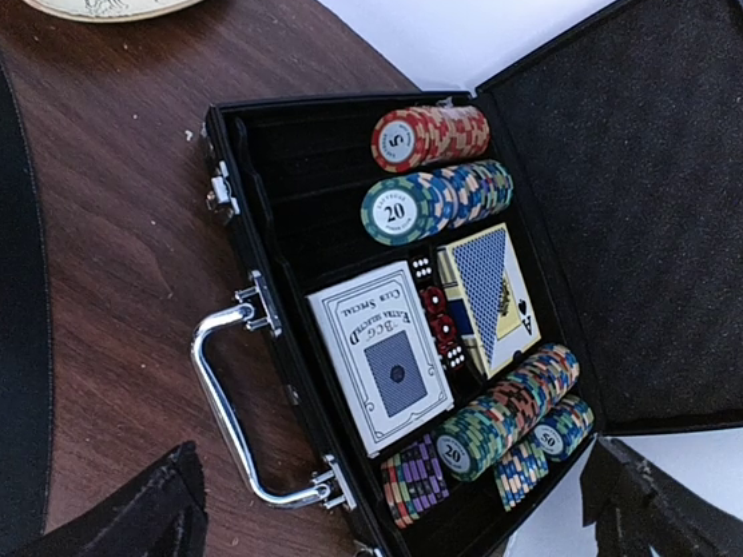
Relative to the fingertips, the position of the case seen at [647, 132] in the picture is higher.
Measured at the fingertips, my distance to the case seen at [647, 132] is 0.26 m.
